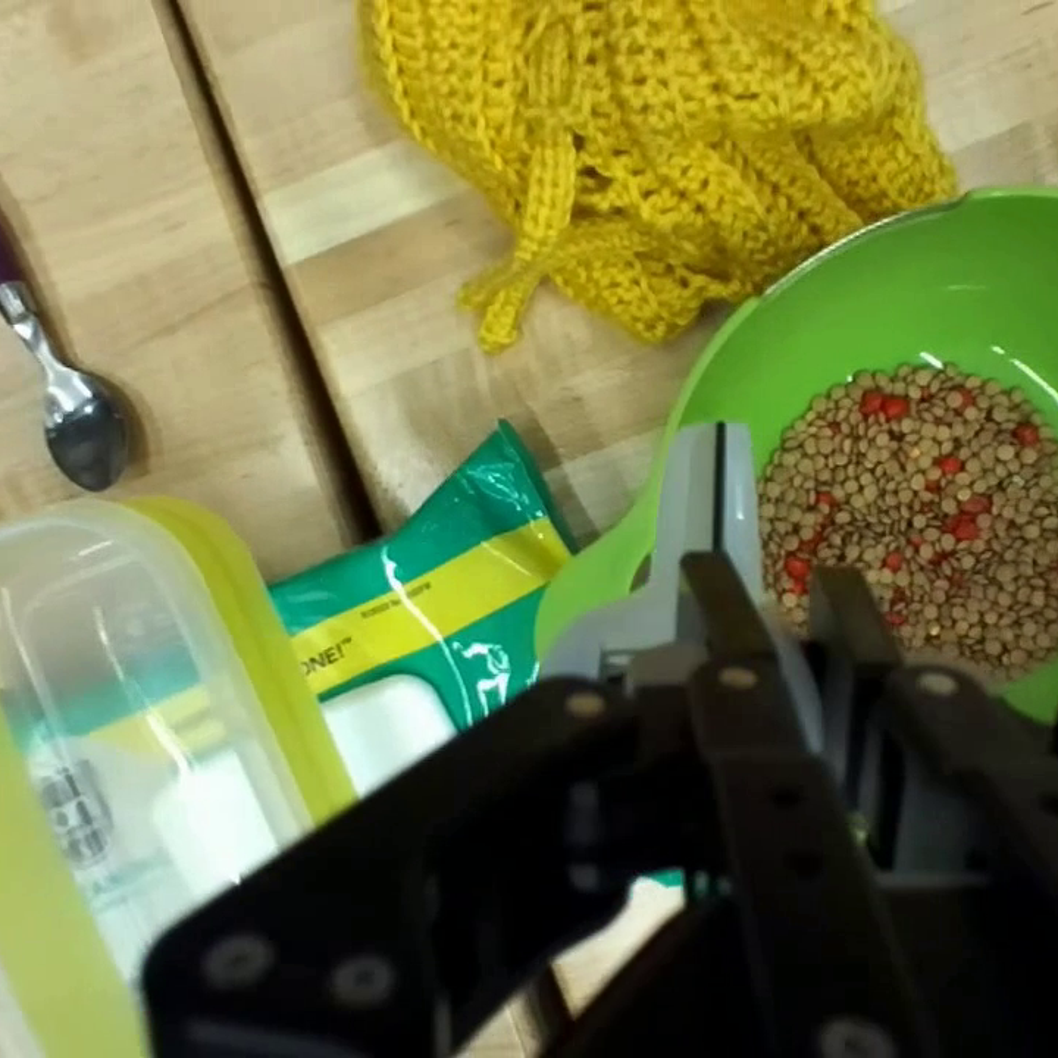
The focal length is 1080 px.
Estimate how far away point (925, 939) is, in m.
0.09
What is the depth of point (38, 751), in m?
0.36
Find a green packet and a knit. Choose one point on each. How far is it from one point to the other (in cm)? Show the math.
Green packet: at (419, 604), depth ≈ 35.7 cm
Knit: at (681, 134), depth ≈ 31.0 cm
Gap across the image ≈ 16.1 cm
Depth gap = 35.7 - 31.0 = 4.7 cm
Total distance = √(gap across the image² + depth gap²) = √(16.1² + 4.7²) = 16.8 cm
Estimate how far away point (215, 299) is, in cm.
40.3
